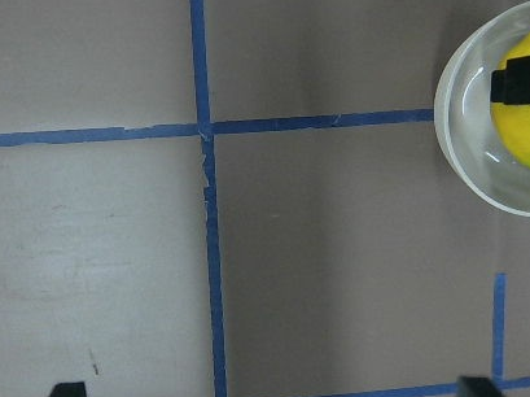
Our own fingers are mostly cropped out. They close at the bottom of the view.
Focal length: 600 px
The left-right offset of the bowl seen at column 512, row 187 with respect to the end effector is 205 mm right.
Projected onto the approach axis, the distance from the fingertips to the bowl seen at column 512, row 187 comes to 298 mm.
